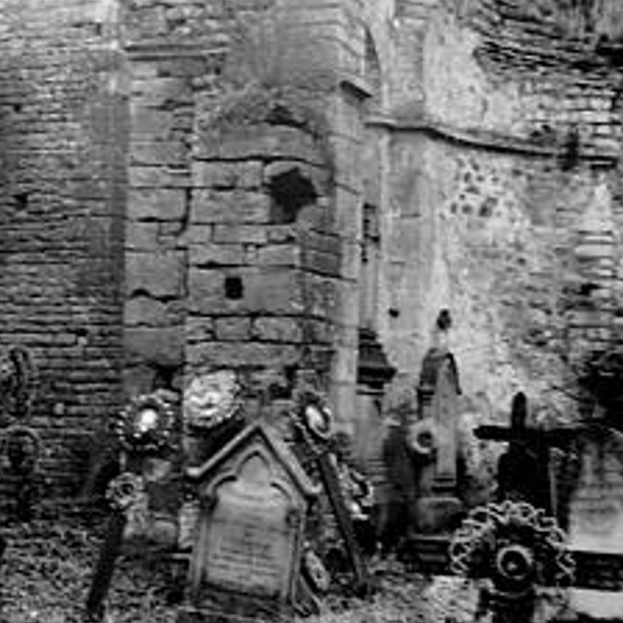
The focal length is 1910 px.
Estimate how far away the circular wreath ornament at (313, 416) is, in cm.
1059.4
